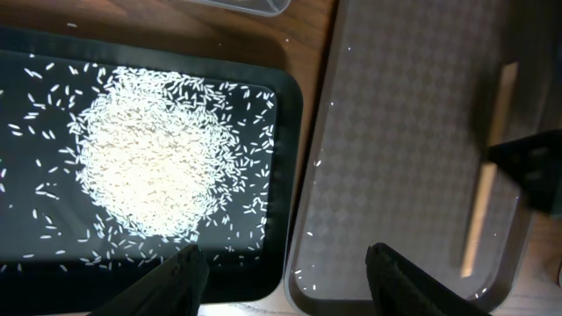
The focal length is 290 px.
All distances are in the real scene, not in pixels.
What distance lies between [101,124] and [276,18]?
16.4cm

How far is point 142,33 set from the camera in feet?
0.71

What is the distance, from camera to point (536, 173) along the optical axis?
0.23 m

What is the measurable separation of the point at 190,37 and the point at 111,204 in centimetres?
14.8

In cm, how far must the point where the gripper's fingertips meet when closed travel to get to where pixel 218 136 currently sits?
16.5

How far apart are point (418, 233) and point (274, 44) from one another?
249 mm

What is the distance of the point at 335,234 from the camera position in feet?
0.94

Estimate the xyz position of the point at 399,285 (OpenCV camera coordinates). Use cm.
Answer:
(2.9, 3.2, 7.1)

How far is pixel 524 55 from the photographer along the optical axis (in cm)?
31.6

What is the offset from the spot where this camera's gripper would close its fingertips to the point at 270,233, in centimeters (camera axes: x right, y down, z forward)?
(-1.1, 3.6, 17.1)

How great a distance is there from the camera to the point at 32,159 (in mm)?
208

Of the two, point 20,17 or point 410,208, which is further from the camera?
point 410,208

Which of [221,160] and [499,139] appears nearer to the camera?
[221,160]

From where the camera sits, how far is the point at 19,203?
0.690 feet

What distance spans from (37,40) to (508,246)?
1.642ft

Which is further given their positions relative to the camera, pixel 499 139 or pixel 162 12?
pixel 499 139

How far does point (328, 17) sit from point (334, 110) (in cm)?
8.2

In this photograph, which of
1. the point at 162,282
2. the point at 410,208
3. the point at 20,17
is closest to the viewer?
the point at 162,282

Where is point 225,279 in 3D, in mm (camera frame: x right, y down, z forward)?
(-51, 107, 252)

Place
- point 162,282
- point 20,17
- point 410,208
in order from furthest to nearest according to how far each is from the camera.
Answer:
point 410,208
point 20,17
point 162,282

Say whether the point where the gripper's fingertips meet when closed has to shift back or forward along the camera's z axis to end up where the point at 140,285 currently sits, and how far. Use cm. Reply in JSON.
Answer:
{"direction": "back", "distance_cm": 3.0}

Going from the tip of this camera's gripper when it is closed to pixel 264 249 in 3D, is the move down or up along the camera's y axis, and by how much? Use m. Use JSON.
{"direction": "down", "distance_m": 0.052}

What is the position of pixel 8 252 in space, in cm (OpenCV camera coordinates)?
(-20.7, 7.1, 21.3)

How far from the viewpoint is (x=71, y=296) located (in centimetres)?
21.5

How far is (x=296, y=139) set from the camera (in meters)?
0.24

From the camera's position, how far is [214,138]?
9.48 inches

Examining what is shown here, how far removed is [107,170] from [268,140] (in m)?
0.13
